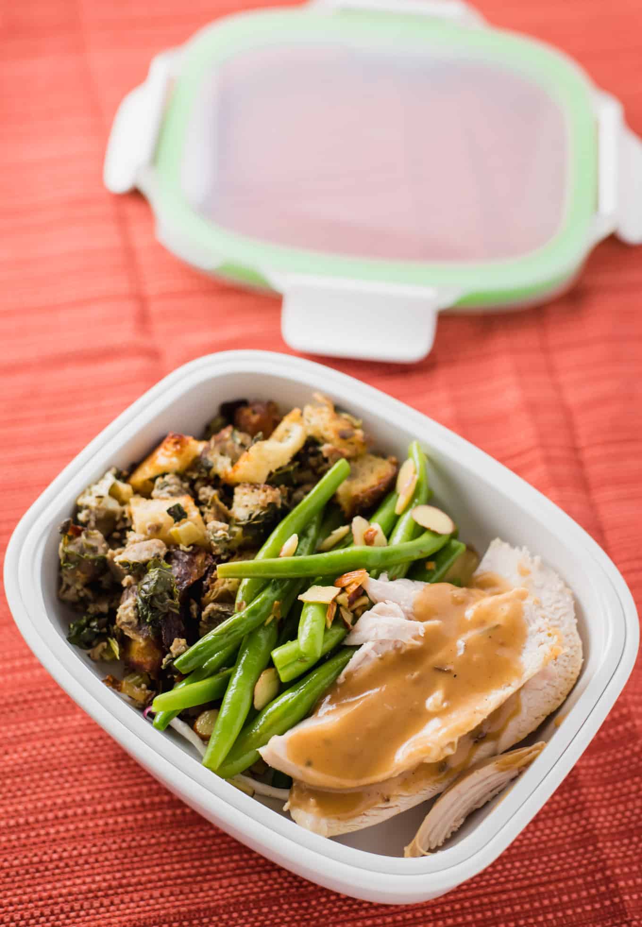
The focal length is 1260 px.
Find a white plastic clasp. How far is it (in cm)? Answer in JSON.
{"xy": [359, 317], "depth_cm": 48.4}
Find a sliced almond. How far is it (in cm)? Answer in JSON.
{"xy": [405, 485], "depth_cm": 39.2}
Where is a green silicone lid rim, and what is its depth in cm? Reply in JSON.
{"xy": [383, 271], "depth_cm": 49.0}
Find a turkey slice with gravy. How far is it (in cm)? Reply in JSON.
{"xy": [486, 731], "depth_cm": 36.5}
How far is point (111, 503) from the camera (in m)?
0.380
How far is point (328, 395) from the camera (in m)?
0.403
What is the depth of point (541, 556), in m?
0.394
